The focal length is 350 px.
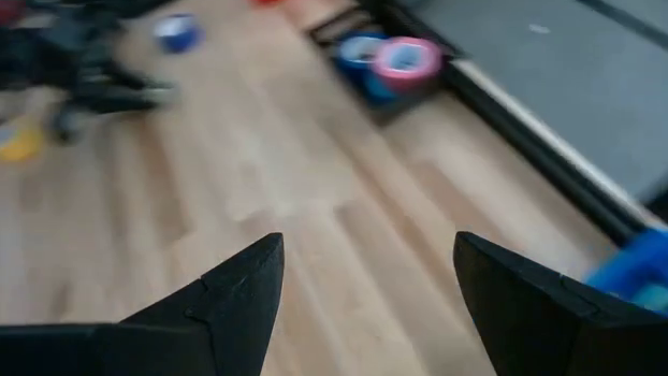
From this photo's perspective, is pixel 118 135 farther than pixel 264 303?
Yes

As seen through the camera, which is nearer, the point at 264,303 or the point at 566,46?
the point at 264,303

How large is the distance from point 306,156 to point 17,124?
474 millimetres

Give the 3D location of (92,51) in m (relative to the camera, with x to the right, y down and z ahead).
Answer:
(-0.290, -0.165, 0.419)

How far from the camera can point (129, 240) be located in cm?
38.4

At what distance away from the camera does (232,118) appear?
0.44m

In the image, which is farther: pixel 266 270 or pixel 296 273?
pixel 296 273

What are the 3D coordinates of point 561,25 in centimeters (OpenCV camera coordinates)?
(102.2, -73.3, 152.1)

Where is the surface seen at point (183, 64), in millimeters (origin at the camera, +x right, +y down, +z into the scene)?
(-224, -183, 516)

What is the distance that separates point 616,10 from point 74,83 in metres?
2.01

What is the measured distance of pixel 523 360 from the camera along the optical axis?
0.07 m

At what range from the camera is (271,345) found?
0.30 m

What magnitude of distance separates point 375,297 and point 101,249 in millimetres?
305

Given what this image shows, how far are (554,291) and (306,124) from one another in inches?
14.34

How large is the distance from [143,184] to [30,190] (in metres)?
0.17

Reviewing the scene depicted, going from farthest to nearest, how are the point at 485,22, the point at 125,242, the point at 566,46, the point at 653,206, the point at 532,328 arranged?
the point at 485,22 > the point at 566,46 > the point at 125,242 > the point at 653,206 > the point at 532,328

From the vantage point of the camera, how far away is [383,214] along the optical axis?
33.5 centimetres

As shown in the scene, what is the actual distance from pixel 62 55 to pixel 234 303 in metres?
0.45

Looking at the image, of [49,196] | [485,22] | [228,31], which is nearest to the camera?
[49,196]

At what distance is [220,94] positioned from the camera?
18.41 inches

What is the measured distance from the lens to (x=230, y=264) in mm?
82

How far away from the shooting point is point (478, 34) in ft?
5.23

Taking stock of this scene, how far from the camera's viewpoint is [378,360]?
0.28 meters
